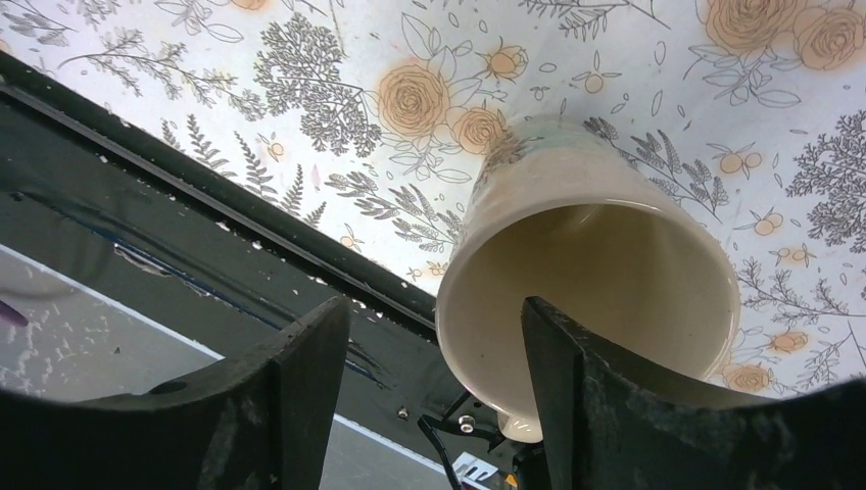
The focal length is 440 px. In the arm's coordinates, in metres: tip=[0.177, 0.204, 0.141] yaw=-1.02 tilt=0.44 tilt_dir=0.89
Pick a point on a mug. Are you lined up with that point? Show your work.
Mug: pixel (578, 237)
Where the gripper would land: (471, 182)
Error right in the picture: about 0.064 m
Error up in the picture: about -0.026 m
Picture right, in the arm's axes = (cos(yaw), sin(yaw)) = (cos(-1.02), sin(-1.02)) = (0.523, -0.852)
Picture up, in the arm's axes = (-sin(yaw), cos(yaw)) = (0.852, 0.523)
Move = error right * picture right + error up * picture up = 0.064 * (0.523, -0.852) + (-0.026) * (0.852, 0.523) = (0.011, -0.068) m
Target = tip + move = (0.177, 0.204) + (0.011, -0.068) = (0.188, 0.136) m
Length of the move = sqrt(0.011^2 + (-0.068)^2) = 0.069 m
Lined up (within 0.02 m)? 0.069 >= 0.02, so no
